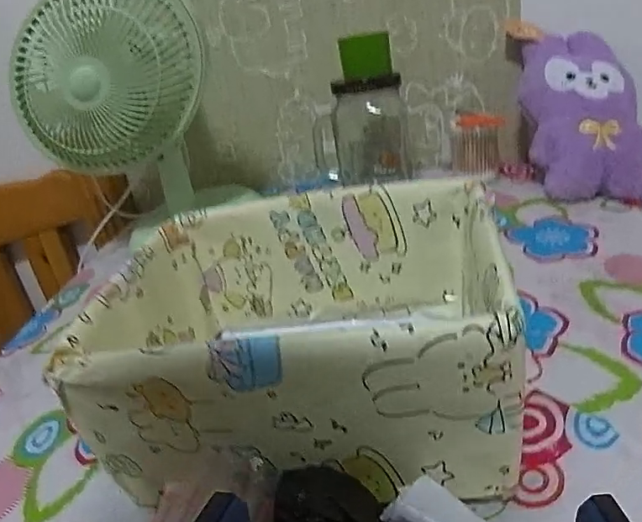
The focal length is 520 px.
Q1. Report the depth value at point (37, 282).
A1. 83.4 centimetres

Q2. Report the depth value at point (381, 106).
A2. 49.7 centimetres

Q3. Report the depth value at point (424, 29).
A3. 58.1 centimetres

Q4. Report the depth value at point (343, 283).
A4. 31.8 centimetres

